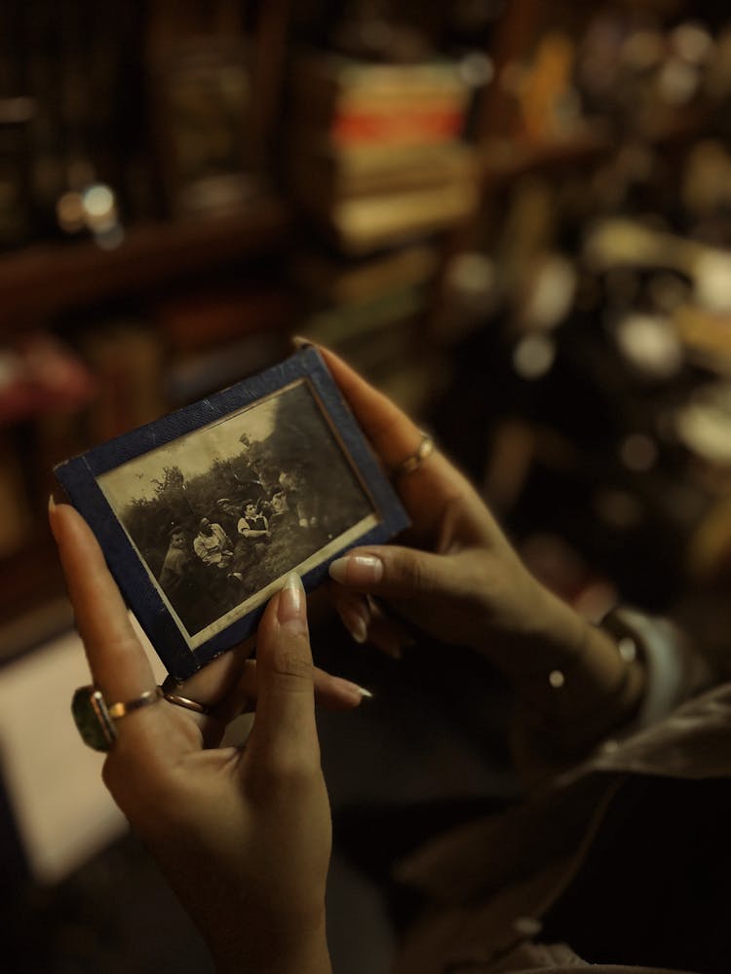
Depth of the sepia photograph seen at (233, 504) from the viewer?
25.5 centimetres, roughly.
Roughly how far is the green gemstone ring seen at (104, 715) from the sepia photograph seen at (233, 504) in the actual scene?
roughly 7.1 centimetres
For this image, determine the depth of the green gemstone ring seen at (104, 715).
Approximately 23.9 centimetres.
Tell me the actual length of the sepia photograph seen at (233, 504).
About 8.6 centimetres.
